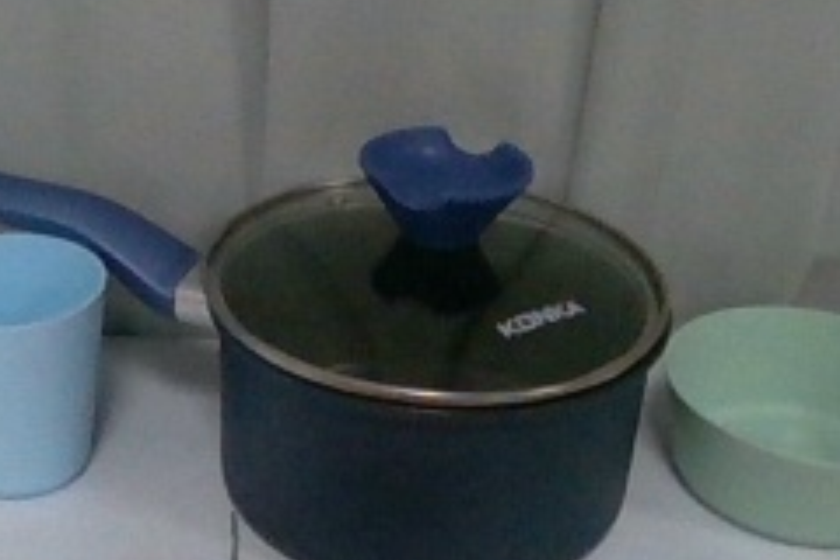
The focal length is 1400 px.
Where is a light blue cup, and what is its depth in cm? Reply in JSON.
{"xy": [1, 344], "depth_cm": 50.1}
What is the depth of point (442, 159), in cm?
49.6
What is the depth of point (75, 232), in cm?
55.6
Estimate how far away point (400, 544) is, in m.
0.493
